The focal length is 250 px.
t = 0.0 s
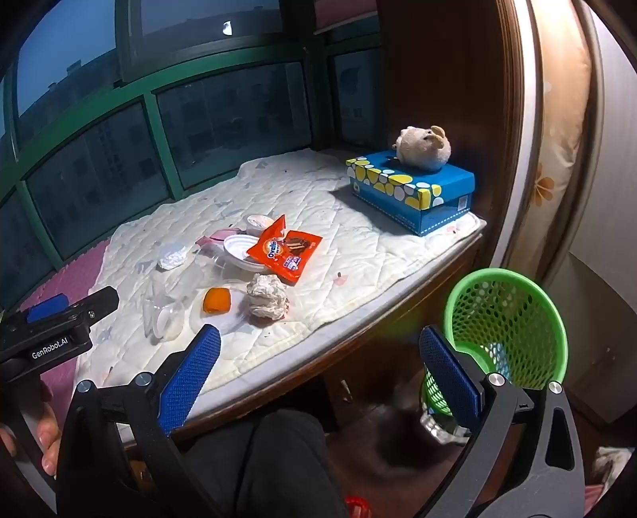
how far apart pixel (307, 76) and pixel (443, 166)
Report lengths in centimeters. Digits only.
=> 71.4
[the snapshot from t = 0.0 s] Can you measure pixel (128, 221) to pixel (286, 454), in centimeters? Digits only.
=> 87.6
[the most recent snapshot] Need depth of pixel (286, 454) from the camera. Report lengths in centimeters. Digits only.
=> 24.8
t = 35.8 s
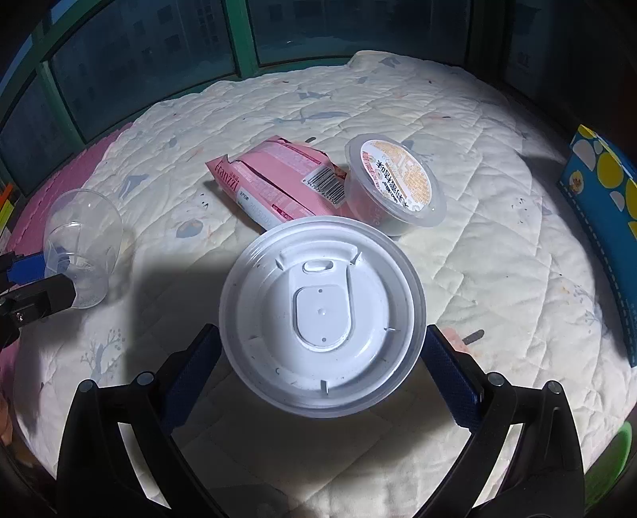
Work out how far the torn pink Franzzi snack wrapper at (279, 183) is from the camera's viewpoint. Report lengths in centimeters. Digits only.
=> 15.4
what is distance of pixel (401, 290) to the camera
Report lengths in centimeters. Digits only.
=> 11.5
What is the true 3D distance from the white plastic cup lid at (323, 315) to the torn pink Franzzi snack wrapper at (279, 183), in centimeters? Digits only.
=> 8.9
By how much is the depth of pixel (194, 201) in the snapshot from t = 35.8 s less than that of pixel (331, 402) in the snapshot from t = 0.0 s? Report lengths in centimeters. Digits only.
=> 22.4
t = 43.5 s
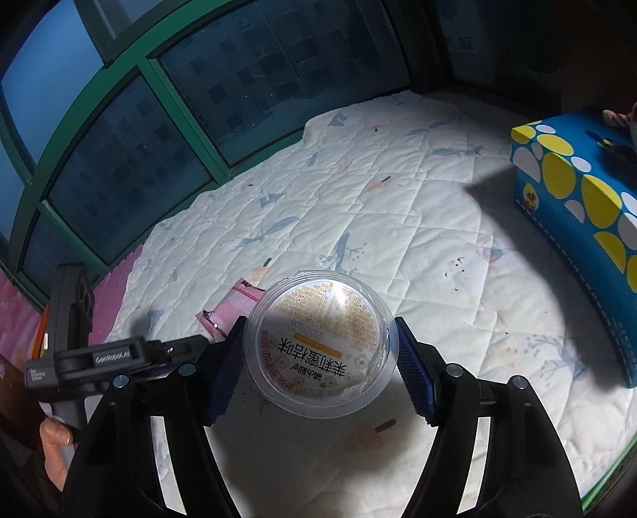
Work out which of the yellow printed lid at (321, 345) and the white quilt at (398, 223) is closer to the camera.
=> yellow printed lid
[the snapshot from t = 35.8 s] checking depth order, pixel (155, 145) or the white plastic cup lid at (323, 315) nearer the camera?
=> white plastic cup lid at (323, 315)
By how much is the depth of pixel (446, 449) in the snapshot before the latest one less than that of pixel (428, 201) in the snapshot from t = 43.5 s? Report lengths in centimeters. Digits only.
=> 16.6
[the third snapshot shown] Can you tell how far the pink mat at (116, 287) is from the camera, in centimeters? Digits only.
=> 50.8
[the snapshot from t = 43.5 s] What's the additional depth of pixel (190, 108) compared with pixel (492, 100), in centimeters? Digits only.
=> 10.4
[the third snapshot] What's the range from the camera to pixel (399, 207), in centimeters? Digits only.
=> 25.8
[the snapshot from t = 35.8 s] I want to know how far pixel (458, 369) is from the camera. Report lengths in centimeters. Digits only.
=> 7.2
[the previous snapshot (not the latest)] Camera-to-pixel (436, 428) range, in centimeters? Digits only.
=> 8.7
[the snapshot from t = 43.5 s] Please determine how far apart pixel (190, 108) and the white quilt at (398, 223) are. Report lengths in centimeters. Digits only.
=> 55.4
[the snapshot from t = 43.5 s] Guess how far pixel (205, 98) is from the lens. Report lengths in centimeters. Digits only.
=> 44.9
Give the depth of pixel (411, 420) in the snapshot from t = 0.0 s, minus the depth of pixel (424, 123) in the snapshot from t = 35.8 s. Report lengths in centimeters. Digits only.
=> 38.6
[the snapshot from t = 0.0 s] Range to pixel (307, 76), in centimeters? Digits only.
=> 77.8
